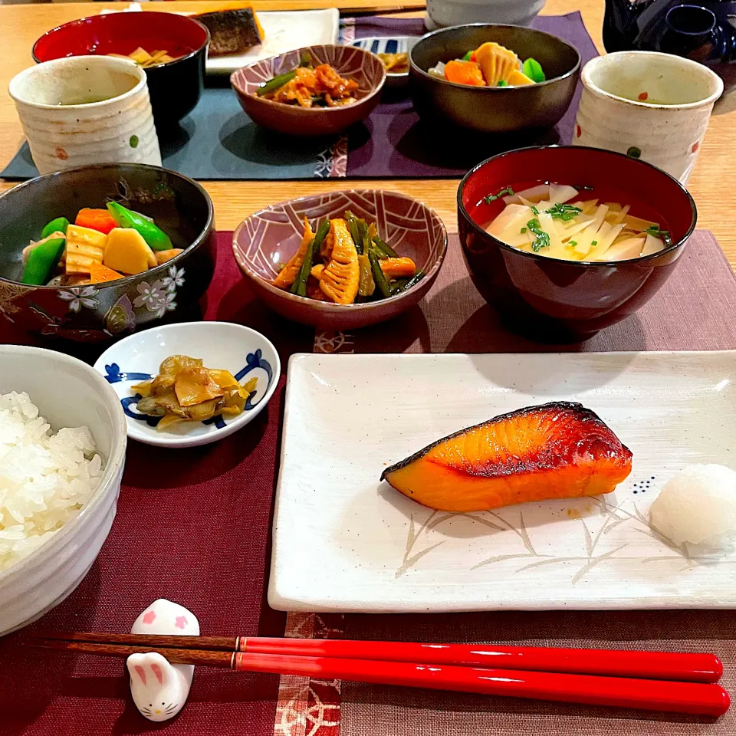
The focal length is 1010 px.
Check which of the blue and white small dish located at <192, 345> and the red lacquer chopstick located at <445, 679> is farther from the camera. the blue and white small dish
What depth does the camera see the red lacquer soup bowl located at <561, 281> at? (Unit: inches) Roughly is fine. 17in
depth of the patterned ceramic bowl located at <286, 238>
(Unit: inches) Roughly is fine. 20in
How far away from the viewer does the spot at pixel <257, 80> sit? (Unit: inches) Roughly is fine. 25in
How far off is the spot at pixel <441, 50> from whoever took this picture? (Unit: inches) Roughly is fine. 25in
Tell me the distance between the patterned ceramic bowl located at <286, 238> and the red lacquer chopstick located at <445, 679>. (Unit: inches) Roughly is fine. 10in
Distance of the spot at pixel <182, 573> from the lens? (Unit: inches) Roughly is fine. 15in
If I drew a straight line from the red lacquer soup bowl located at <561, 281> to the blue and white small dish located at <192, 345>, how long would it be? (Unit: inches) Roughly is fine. 7in
